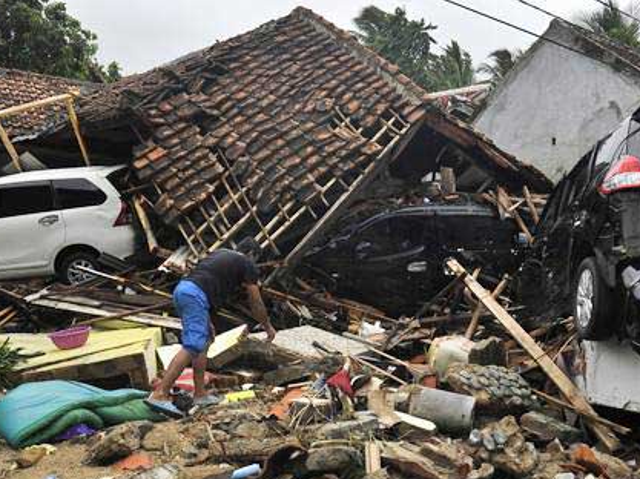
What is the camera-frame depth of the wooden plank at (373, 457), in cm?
477.3
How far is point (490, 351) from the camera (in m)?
6.684
